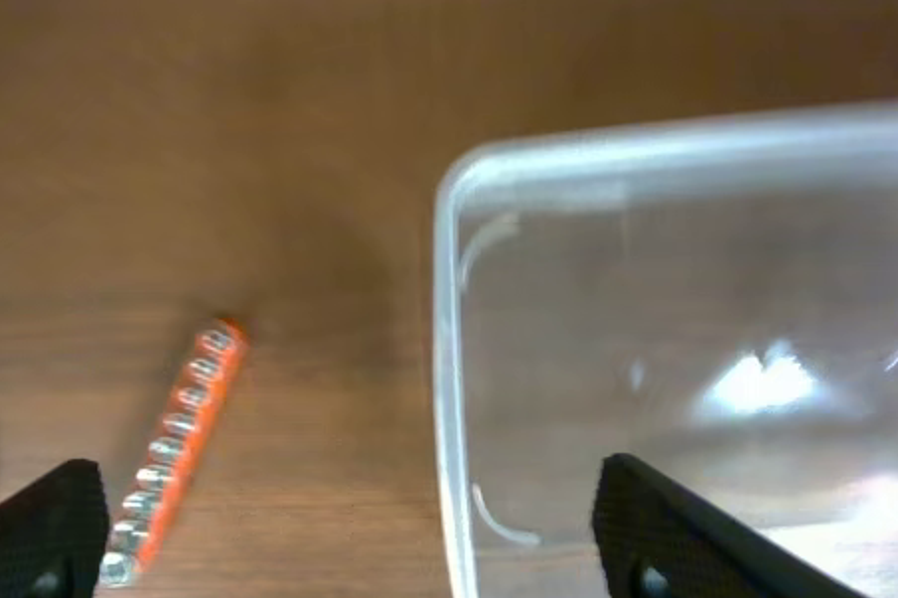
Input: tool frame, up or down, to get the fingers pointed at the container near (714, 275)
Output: down
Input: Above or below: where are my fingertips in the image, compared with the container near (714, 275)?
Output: below
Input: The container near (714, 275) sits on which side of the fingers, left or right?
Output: right
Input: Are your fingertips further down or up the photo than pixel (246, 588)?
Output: up
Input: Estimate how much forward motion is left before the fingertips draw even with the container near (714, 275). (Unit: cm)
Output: 18.7cm
